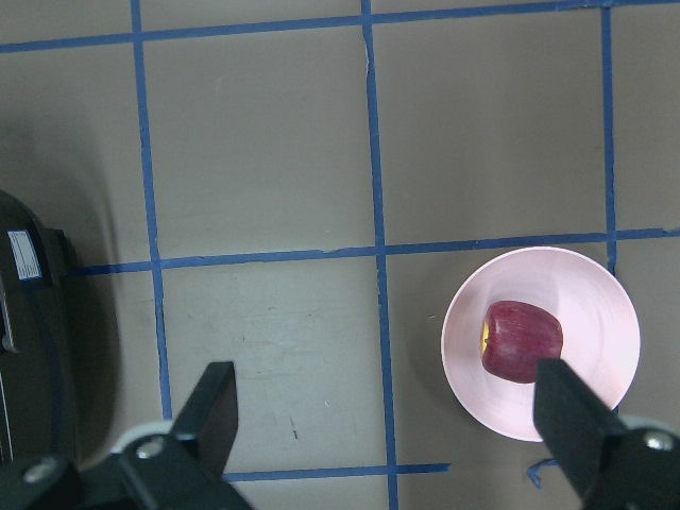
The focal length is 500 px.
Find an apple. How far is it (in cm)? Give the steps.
Location: (521, 340)
Edges: (514, 382), (529, 304)
Size in pixels = √((529 - 514)² + (382 - 304)²) = 79 px
Actual size ≈ 7.4 cm
Depth = focal length × actual size / size in pixels = 500 × 7.4 / 79 = 46.8 cm
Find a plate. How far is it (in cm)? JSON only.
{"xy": [595, 299], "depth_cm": 51.2}
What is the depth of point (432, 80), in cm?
51.2
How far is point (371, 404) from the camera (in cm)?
53.5
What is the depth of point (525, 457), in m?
0.534
